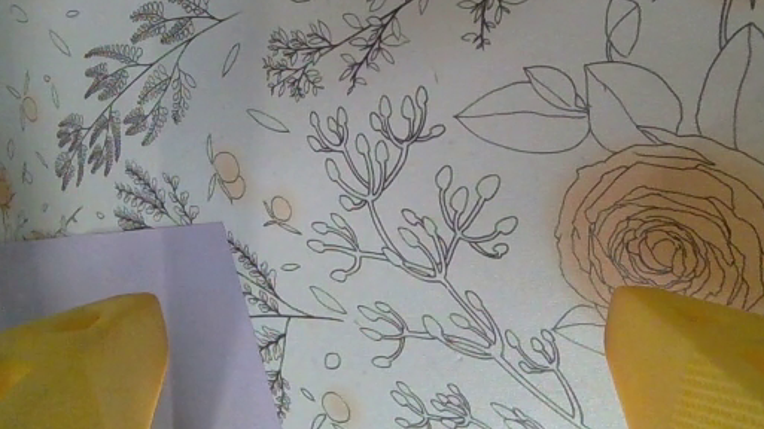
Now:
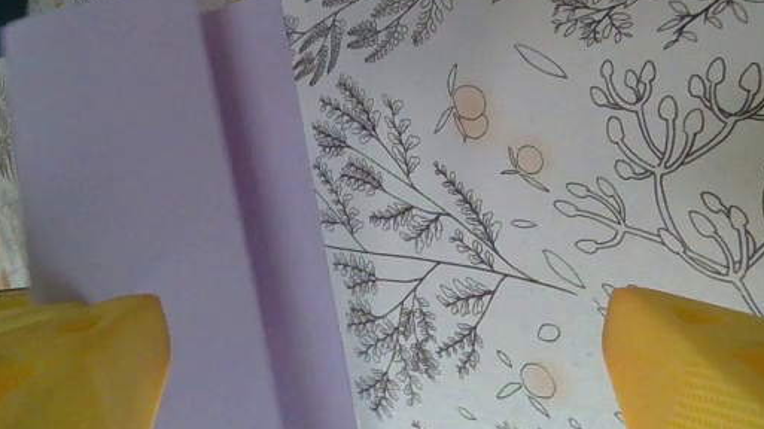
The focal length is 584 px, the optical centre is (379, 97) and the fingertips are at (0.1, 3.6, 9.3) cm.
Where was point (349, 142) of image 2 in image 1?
[146, 222]
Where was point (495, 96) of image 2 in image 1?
[243, 157]
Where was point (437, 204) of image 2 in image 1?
[225, 265]
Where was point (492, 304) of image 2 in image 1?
[286, 346]
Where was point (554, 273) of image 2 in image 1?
[322, 305]
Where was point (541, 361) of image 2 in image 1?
[333, 388]
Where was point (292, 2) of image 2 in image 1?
[74, 100]
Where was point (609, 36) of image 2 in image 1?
[309, 91]
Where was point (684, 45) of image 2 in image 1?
[359, 89]
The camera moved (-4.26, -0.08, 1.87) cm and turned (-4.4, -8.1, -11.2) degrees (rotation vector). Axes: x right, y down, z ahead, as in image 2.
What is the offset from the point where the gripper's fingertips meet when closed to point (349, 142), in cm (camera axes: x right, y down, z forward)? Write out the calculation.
Match in image 1: (146, 222)
Lens distortion: small
Without the rotation = (146, 222) rotated by (4.4, 8.1, 11.2) degrees = (224, 134)
Shift in x = 224 - 349 = -125 px
Pixels from centre = 224 - 379 = -155 px
Depth = (focal length × move right - pixels from centre × move ahead) / shift = (584 × (-4.26) - (-155) × 1.87) / (-125) = (-2487.84 - (-289.85)) / (-125) = -2197.99 / (-125) = 17.6 cm
Right of the camera = (x - centre x) × depth / focal length = (349 - 379) × 17.6 / 584 = -0.9 cm
Down from the camera = (y - centre y) × depth / focal length = (142 - 97) × 17.6 / 584 = 1.4 cm
From the fingertips = (right, down, depth) - fingertips = (-0.9, 1.4, 17.6) - (0.1, 3.6, 9.3) = (-1.0, -2.2, 8.3) cm
Would the fingertips close on that exact spot? no
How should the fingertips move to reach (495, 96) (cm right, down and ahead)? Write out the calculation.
Match in image 1: (243, 157)
Lens distortion: small
Without the rotation = (243, 157) rotated by (4.4, 8.1, 11.2) degrees = (323, 92)
Shift in x = 323 - 495 = -172 px
Pixels from centre = 323 - 379 = -56 px
Depth = (focal length × move right - pixels from centre × move ahead) / shift = (584 × (-4.26) - (-56) × 1.87) / (-172) = (-2487.84 - (-104.72)) / (-172) = -2383.12 / (-172) = 13.9 cm
Right of the camera = (x - centre x) × depth / focal length = (495 - 379) × 13.9 / 584 = 2.8 cm
Down from the camera = (y - centre y) × depth / focal length = (96 - 97) × 13.9 / 584 = 0.0 cm
From the fingertips = (right, down, depth) - fingertips = (2.8, 0.0, 13.9) - (0.1, 3.6, 9.3) = (2.7, -3.6, 4.6) cm
Would the fingertips close on that exact spot? no
